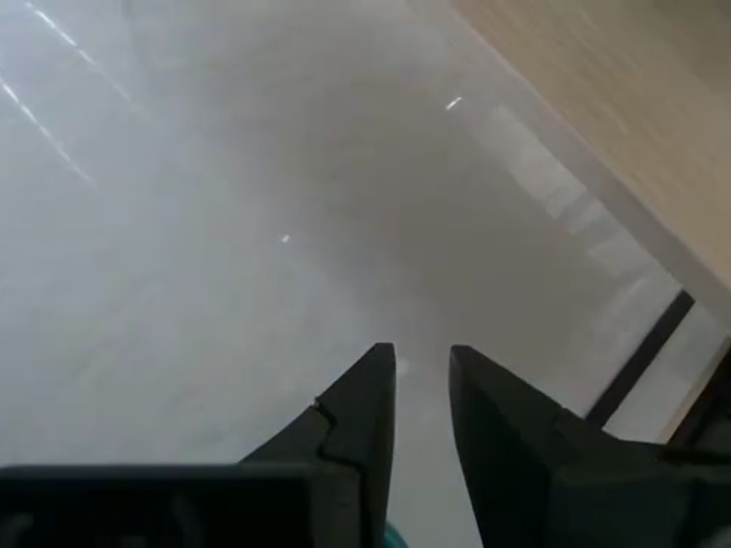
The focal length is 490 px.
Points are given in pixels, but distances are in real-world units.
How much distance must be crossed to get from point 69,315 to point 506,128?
30.1cm

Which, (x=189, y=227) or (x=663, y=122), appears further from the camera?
(x=189, y=227)

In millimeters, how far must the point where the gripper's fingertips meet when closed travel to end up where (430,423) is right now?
196

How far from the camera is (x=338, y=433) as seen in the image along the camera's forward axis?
6.6 centimetres

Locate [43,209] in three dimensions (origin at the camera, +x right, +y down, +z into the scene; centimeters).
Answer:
(-16.8, -3.4, 26.0)

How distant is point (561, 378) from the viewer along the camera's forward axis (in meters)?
0.322

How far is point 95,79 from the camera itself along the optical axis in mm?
285

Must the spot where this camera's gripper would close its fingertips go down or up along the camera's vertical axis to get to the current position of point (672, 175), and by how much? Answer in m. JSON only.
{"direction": "up", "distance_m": 0.049}

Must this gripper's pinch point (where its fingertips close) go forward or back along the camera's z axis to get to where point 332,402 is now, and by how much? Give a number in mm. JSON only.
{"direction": "back", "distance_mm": 32}

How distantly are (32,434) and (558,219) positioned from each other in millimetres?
338

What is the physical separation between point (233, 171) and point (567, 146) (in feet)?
0.677

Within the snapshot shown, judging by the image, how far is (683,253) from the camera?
0.137 meters

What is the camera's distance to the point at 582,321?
1.106ft

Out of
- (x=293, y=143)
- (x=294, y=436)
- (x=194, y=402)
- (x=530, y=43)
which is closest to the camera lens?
(x=294, y=436)

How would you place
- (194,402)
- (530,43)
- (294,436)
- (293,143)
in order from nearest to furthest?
(294,436) < (530,43) < (194,402) < (293,143)

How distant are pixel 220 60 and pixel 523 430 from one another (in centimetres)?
30.8

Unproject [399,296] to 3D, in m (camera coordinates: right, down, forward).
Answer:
(0.021, 0.014, 0.306)

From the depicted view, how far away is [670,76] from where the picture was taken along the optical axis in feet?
0.483

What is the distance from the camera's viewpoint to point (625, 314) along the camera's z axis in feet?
1.144

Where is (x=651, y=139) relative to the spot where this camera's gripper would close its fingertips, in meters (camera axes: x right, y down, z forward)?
(0.070, -0.059, 0.032)

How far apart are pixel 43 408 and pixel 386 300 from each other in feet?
0.609

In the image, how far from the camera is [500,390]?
0.080 metres

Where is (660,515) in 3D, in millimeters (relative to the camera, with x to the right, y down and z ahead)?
(23, 19, 38)

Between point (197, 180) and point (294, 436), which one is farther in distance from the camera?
point (197, 180)

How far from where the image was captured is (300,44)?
0.327 metres

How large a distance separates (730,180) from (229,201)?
0.784ft

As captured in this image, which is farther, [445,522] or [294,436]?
[445,522]
